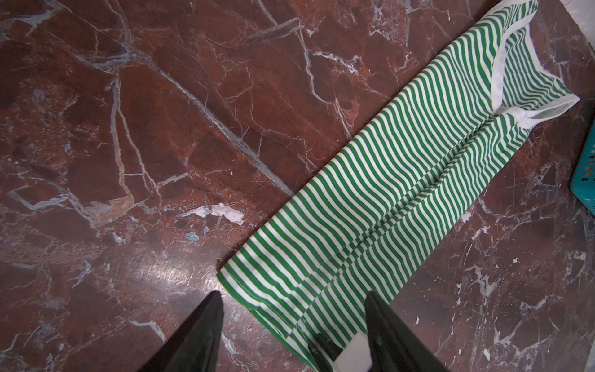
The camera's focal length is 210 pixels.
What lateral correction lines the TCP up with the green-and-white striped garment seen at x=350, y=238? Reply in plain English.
The lateral offset of the green-and-white striped garment seen at x=350, y=238 from the gripper fingertips is 6.2 cm to the right.

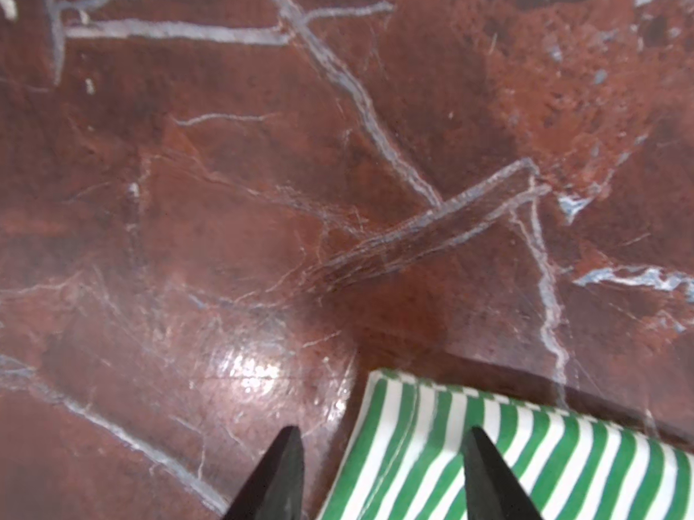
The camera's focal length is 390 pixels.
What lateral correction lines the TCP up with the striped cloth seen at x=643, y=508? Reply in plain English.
The lateral offset of the striped cloth seen at x=643, y=508 from the gripper fingertips is 7.3 cm to the right.

